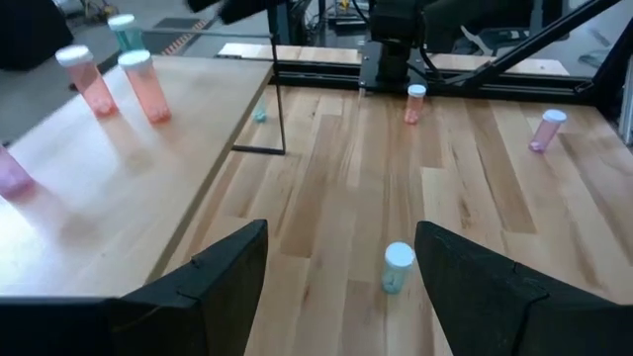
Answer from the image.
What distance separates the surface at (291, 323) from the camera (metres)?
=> 0.314
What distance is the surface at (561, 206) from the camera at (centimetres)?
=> 40.9
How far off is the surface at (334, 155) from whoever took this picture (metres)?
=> 0.487
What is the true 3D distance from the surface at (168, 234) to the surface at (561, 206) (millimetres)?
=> 457
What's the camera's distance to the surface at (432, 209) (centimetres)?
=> 41.1
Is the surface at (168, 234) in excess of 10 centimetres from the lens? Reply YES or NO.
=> YES
